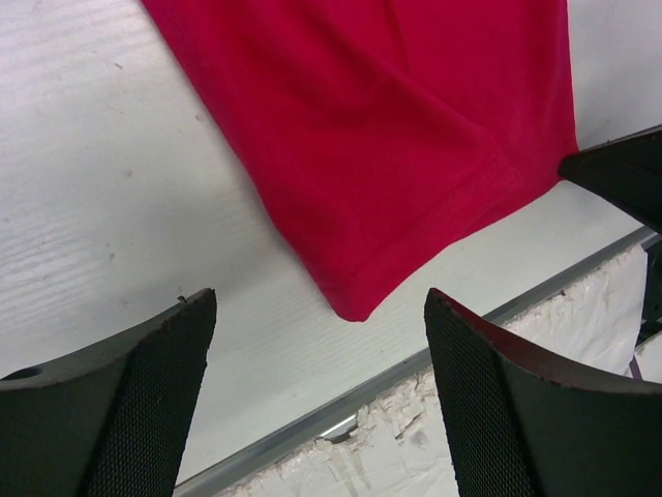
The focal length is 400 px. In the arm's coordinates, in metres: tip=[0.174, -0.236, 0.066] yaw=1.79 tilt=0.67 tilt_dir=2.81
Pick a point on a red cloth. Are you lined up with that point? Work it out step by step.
Red cloth: at (391, 126)
Spot straight below the gripper: (272, 268)
Error right in the image ≈ 0.058 m
Error up in the image ≈ 0.069 m
Image right, in the arm's axes = (cos(yaw), sin(yaw)) = (cos(1.79), sin(1.79)) = (-0.217, 0.976)
Image up, in the arm's axes = (-sin(yaw), cos(yaw)) = (-0.976, -0.217)
Move = error right × image right + error up × image up = 0.058 × (-0.217, 0.976) + 0.069 × (-0.976, -0.217) = (-0.080, 0.042) m
New position = tip + move = (0.174, -0.236) + (-0.080, 0.042) = (0.094, -0.194) m
Distance to move = √((-0.080)² + 0.042²) = 0.090 m
Lined up (within 0.02 m)? 0.090 ≥ 0.02, so no
